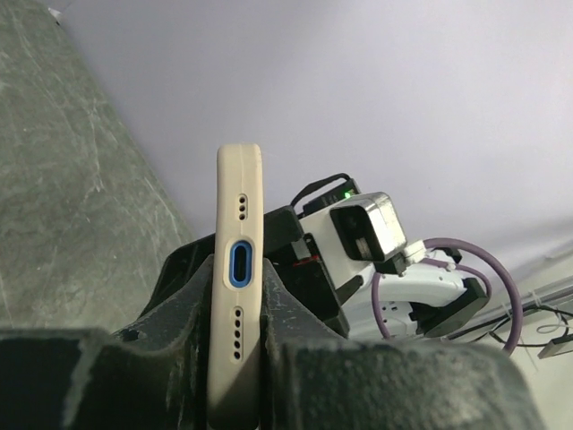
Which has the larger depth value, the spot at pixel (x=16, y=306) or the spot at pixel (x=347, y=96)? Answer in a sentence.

When the spot at pixel (x=16, y=306) and the spot at pixel (x=347, y=96) are compared by camera distance, the farther is the spot at pixel (x=347, y=96).

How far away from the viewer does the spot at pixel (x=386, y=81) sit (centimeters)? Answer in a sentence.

The camera's distance to the spot at pixel (x=386, y=81) comes out to 76.7 cm.

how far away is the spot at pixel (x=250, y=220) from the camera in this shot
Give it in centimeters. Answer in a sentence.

The camera sees the spot at pixel (x=250, y=220) at a depth of 10.0 cm.

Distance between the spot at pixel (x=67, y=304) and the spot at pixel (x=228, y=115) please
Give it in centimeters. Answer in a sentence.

The straight-line distance between the spot at pixel (x=67, y=304) and the spot at pixel (x=228, y=115) is 50.3 cm.

